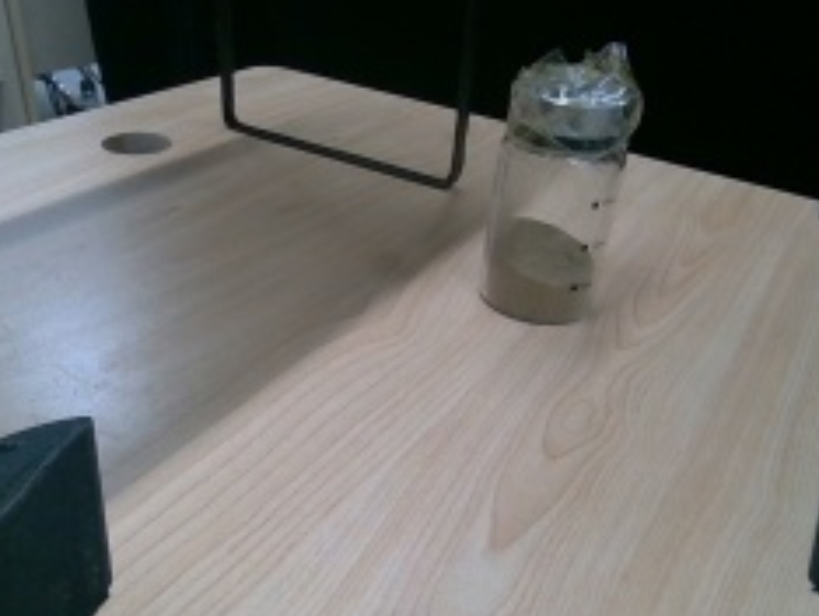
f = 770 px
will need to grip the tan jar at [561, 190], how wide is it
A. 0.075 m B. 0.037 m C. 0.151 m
A
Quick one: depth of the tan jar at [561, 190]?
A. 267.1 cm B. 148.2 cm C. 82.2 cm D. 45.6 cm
D
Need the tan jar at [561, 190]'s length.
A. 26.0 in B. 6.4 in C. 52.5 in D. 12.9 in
B
